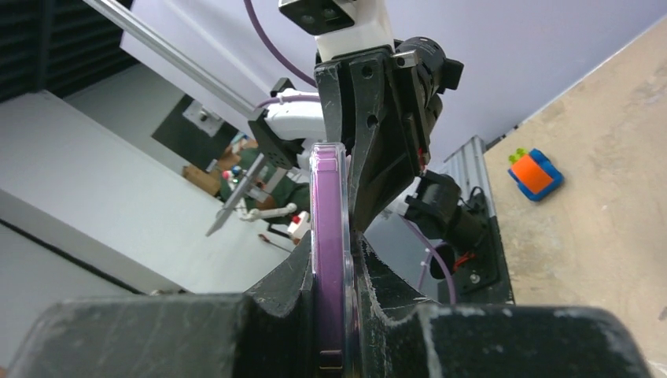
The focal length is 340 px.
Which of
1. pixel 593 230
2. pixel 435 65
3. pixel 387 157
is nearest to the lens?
pixel 387 157

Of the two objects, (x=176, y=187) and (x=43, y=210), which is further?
(x=176, y=187)

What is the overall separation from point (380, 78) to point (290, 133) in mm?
289

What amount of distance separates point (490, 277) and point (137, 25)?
34.28 inches

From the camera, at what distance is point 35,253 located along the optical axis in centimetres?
233.9

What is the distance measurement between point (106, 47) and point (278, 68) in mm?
3122

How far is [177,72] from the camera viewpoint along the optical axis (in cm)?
104.3

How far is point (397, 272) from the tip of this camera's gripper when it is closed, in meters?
0.623

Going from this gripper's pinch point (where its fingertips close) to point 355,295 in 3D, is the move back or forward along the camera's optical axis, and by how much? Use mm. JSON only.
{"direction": "back", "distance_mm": 58}

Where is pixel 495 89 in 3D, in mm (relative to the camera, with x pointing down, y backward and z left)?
(-215, -701, -321)

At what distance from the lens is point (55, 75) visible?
108.41 inches

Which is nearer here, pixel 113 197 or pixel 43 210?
pixel 43 210

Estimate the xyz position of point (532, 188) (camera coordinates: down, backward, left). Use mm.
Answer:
(-8, -504, -285)

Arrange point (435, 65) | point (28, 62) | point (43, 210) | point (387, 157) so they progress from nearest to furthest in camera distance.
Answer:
point (387, 157) < point (435, 65) < point (43, 210) < point (28, 62)

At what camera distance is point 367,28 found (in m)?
0.235

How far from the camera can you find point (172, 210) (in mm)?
2798

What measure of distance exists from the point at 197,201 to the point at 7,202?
1.215 m

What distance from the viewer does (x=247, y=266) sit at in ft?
9.385

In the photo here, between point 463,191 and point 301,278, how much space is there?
658 mm

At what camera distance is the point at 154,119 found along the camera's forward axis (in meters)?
3.286

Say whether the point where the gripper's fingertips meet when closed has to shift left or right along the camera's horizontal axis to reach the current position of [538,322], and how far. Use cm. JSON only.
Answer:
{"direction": "right", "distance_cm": 2.1}

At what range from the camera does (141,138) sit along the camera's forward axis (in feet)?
10.199

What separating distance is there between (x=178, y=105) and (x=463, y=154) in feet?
3.151

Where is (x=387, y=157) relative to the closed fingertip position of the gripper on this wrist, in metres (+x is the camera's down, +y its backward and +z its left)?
(-0.053, -0.107, -0.037)

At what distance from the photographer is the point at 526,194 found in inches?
20.37

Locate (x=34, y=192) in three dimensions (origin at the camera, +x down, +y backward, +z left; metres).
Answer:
(-0.008, -2.289, 2.075)

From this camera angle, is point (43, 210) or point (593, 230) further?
point (43, 210)
